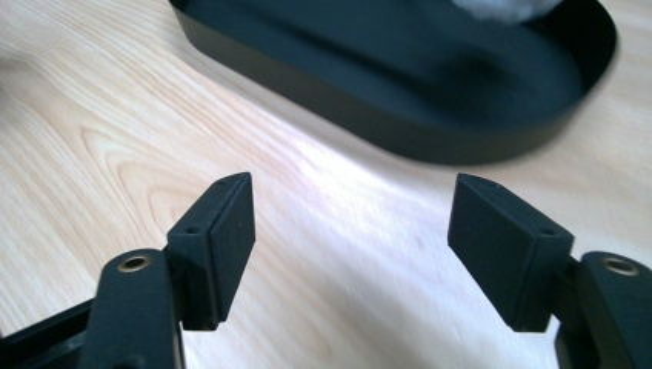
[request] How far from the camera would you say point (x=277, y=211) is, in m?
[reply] 0.165m
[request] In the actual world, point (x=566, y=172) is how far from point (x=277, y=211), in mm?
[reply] 143mm
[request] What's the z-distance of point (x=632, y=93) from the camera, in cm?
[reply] 18.5cm
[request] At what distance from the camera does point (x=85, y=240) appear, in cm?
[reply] 16.6cm
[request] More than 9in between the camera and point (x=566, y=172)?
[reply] No
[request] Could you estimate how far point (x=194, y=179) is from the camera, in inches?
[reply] 7.1in
